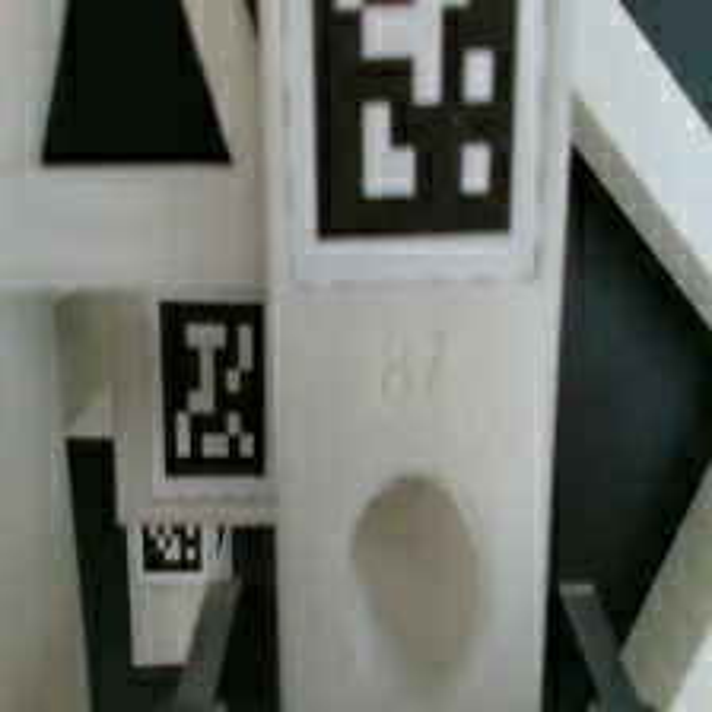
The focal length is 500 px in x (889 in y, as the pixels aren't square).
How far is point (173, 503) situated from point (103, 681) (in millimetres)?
143

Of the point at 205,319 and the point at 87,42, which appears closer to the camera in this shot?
the point at 205,319

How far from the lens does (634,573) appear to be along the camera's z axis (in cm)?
21.4

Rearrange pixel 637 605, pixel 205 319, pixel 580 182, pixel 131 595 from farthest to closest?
pixel 637 605 → pixel 580 182 → pixel 131 595 → pixel 205 319

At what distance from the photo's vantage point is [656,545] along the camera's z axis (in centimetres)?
21.3

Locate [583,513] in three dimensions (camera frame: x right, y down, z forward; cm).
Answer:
(9.3, 3.8, 21.1)

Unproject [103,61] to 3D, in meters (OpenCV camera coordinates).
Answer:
(-0.093, -0.058, 0.181)

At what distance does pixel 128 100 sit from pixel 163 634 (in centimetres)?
10.8

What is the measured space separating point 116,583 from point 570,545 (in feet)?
0.619

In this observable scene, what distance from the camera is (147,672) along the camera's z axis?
0.211 m

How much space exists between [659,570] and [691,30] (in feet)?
0.404

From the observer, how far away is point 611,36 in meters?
0.160

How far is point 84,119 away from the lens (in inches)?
7.23

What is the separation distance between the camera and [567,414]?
8.08 inches

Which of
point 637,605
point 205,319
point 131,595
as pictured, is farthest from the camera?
point 637,605

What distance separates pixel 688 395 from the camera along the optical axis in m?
0.205

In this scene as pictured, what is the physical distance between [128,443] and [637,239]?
185 millimetres

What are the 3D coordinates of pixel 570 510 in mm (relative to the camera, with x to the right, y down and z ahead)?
(87, 38, 210)

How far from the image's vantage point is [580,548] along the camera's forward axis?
212 millimetres

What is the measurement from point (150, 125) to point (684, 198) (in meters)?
0.186

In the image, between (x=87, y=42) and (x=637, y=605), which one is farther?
(x=637, y=605)

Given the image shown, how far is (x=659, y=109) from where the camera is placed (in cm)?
16.3

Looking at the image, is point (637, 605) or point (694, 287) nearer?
point (694, 287)
